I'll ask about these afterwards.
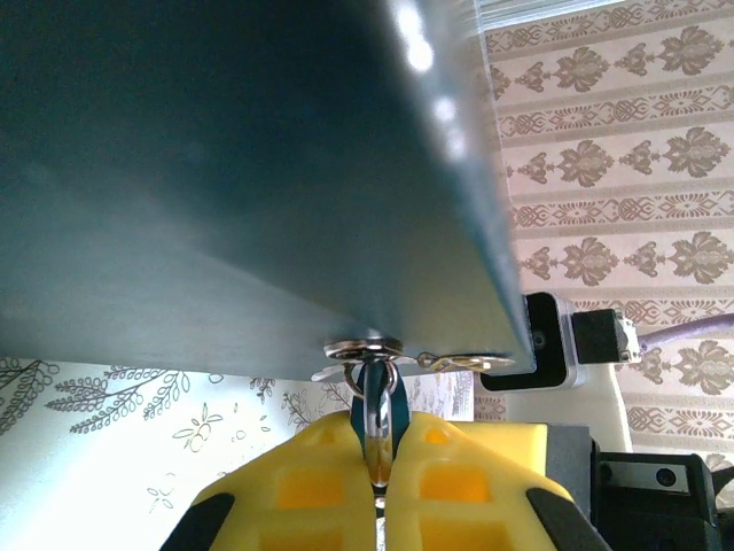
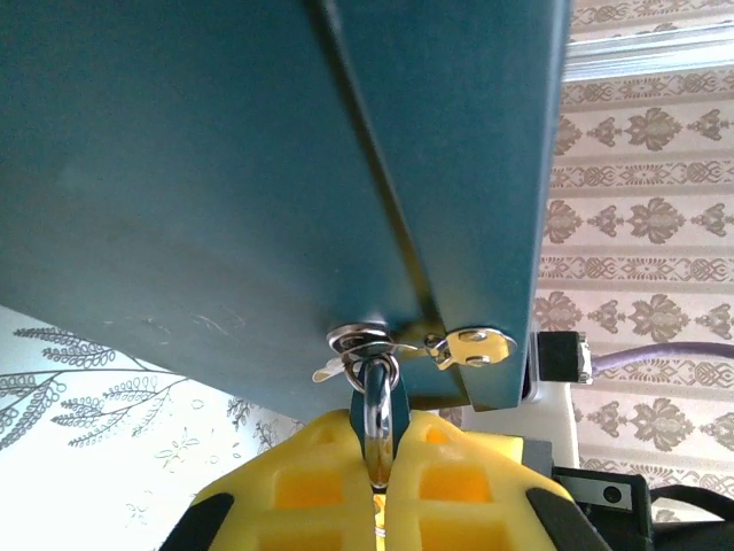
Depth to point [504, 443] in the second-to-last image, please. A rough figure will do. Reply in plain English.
Looks like 5 inches.

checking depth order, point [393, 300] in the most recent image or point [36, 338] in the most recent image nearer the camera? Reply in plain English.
The nearer one is point [393, 300] in the most recent image.

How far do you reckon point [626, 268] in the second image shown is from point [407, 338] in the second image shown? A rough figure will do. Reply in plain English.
Approximately 26 inches.

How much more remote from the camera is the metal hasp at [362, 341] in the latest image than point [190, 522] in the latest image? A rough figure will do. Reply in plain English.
1 inch, approximately.

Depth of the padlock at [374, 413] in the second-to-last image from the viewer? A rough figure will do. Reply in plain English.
I'd estimate 3 inches.

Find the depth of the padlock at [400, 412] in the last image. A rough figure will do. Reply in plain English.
Maybe 3 inches.

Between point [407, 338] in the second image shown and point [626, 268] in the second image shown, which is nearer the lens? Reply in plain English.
Point [407, 338] in the second image shown is closest.

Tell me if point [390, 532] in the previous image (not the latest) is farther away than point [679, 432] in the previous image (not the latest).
no

